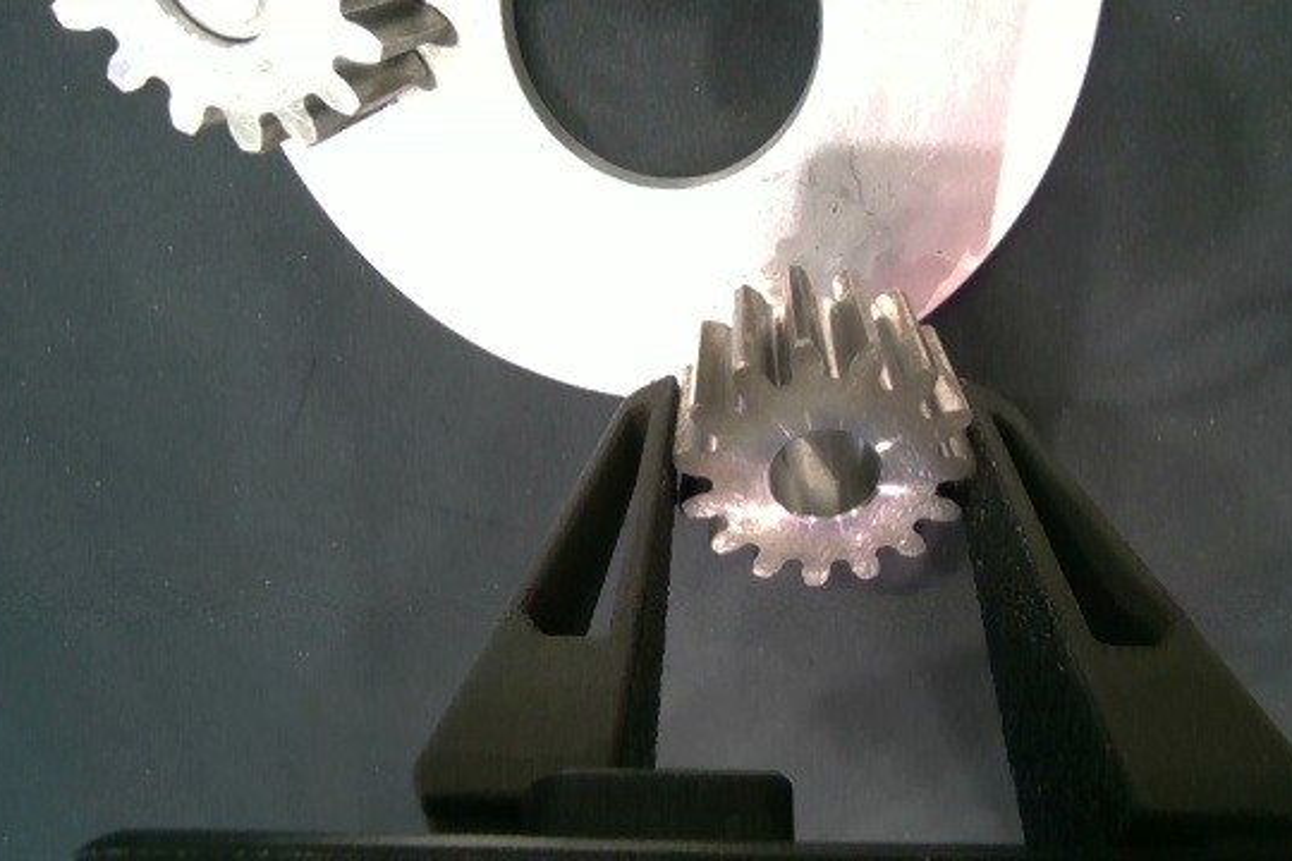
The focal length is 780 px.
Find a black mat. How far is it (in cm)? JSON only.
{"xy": [178, 527], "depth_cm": 18.8}
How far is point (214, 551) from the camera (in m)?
0.193
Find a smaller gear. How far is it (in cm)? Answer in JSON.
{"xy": [819, 455], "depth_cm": 10.9}
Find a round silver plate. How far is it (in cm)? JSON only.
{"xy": [462, 264], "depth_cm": 14.7}
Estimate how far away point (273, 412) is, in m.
0.170
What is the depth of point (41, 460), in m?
0.177
